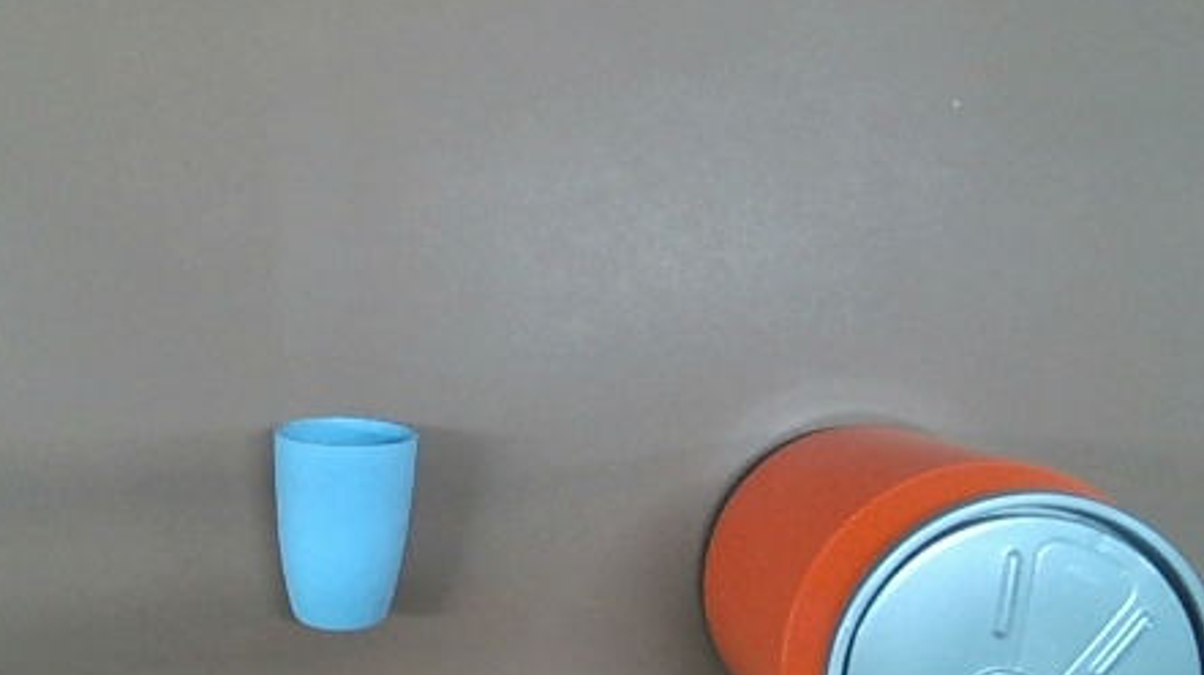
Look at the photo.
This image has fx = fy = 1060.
Check whether the width of the light-blue cup at pixel (x=347, y=469) is under 4.1cm.
no
What's the overall length of the light-blue cup at pixel (x=347, y=469)? Reply in plain English.
The actual length of the light-blue cup at pixel (x=347, y=469) is close to 12.1cm.
Which one is more distant from the lens: the grey pull-tab lid at pixel (x=1031, y=673) or the light-blue cup at pixel (x=347, y=469)? Reply in plain English.
Seen from the camera, of the grey pull-tab lid at pixel (x=1031, y=673) and the light-blue cup at pixel (x=347, y=469) the further one is the light-blue cup.
What depth would a depth sensor at the camera report for the can at pixel (x=981, y=654)? Reply in plain English.
The can at pixel (x=981, y=654) lies at roughly 42.7cm from the camera.
